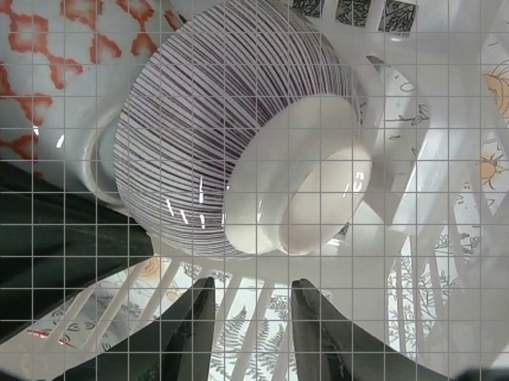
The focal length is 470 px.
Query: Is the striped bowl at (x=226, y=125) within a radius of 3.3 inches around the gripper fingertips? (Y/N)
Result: Y.
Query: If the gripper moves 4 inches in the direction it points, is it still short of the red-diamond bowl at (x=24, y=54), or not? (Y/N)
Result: N.
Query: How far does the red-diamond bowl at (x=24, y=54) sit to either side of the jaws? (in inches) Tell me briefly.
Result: 3.2 inches to the left or so.
